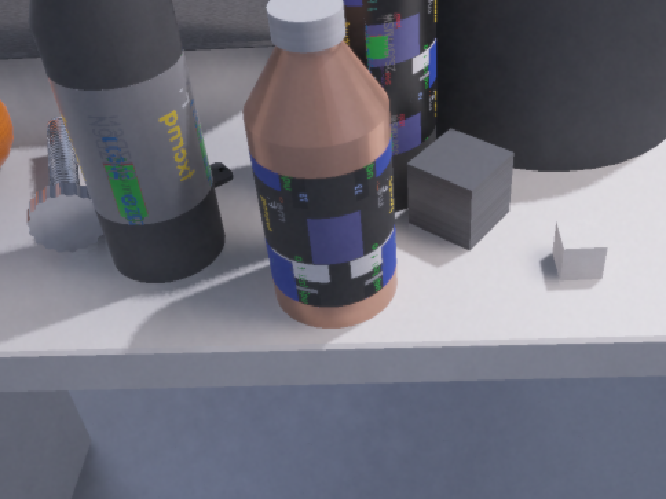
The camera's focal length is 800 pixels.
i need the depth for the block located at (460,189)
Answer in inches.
15.9
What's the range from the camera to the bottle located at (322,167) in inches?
13.0
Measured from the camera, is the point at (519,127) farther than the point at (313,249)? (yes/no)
yes
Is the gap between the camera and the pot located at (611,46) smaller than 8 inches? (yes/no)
no
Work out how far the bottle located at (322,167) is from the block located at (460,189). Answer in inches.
4.0
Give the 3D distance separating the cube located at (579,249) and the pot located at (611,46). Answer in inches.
4.6
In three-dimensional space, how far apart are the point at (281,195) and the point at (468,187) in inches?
4.2
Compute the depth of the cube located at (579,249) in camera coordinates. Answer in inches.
15.3
